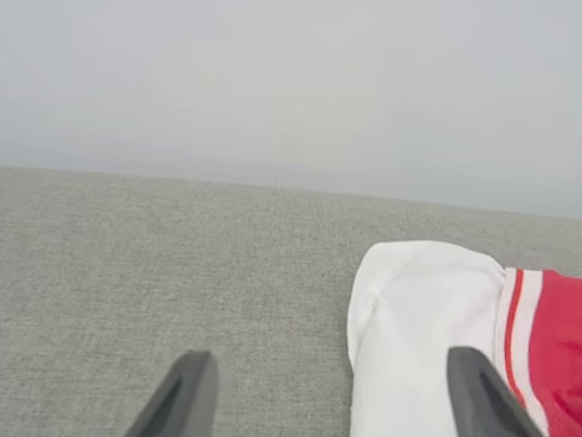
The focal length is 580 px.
**depth from camera for the point at (45, 83)**
about 20.8 inches

**Between the point at (453, 77) and the point at (334, 430), what's closest to the camera?**
the point at (334, 430)

**Estimate depth: the point at (28, 164).**
about 22.2 inches

**What's the spatial distance between the point at (45, 83) and the point at (55, 81)?**
about 0.3 inches

**What's the distance from my viewpoint to the point at (258, 188)?**
about 14.9 inches

**How far away from the viewer does the point at (65, 236) sit?**
about 12.5 inches

